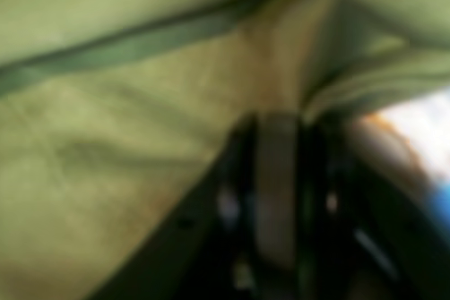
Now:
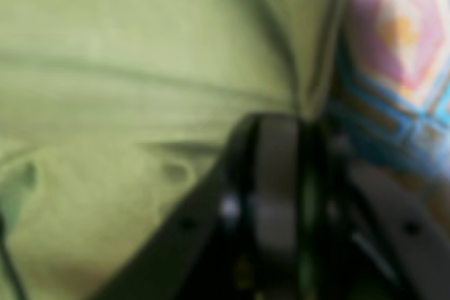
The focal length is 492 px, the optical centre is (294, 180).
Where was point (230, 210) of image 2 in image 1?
on the gripper
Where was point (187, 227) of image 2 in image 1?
on the gripper
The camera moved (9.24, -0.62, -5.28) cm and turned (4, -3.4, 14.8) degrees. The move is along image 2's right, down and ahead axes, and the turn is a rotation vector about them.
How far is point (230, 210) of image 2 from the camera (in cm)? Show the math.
Same point in image 1: it moves with the camera, so can't triangulate
Estimated depth ≈ 8.9 cm
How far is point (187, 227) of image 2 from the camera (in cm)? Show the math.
Same point in image 1: it moves with the camera, so can't triangulate
Estimated depth ≈ 8.5 cm
